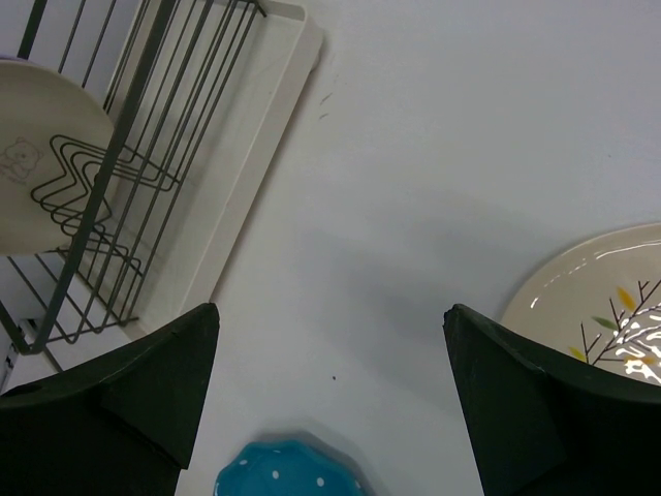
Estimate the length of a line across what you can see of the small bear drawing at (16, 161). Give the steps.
True size ≈ 3.8 cm
Opposite edges: (8, 172), (31, 143)
Size in pixels = √((31 - 8)² + (172 - 143)²) = 37 px
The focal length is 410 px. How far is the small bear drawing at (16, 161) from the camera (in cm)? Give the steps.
Distance from the camera = focal length × true size / size in pixels = 410 × 3.8 / 37 = 42.1 cm
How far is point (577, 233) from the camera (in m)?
0.269
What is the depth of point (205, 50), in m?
0.457
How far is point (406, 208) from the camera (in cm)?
33.7
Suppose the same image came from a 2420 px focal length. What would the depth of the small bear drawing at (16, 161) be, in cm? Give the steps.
Distance from the camera = focal length × true size / size in pixels = 2420 × 3.8 / 37 = 248.5 cm
